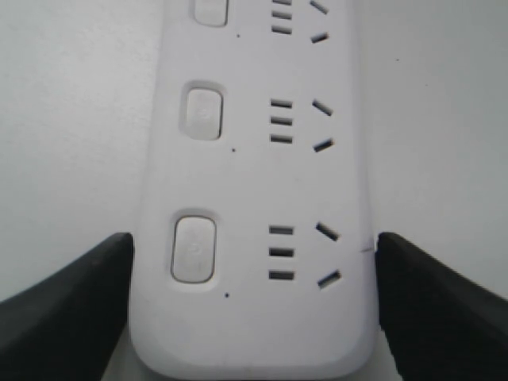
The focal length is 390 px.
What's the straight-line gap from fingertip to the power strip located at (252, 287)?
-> 1.2 cm.
